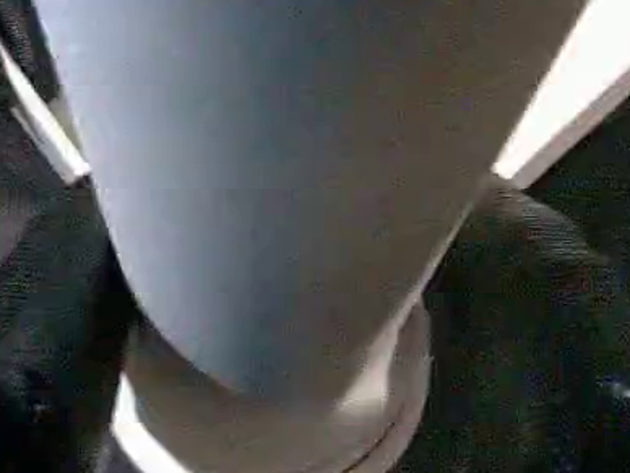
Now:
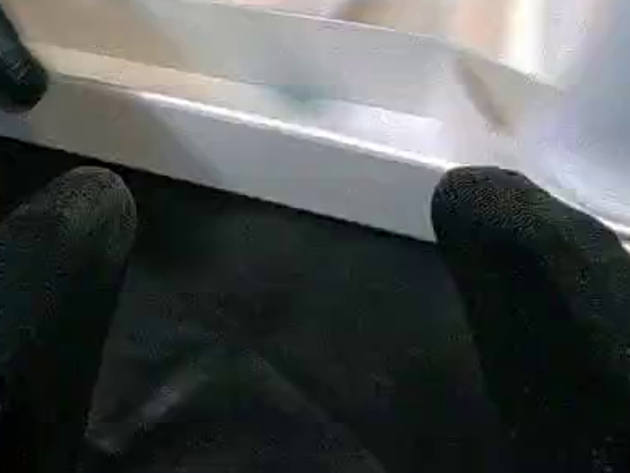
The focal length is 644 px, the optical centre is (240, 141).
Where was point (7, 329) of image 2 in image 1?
on the gripper
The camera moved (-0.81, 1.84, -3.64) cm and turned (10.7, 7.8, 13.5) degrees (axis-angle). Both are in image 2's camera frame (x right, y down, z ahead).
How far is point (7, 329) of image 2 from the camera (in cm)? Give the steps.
In image 1: it moves with the camera, so can't triangulate
Depth by eye ≈ 6.9 cm
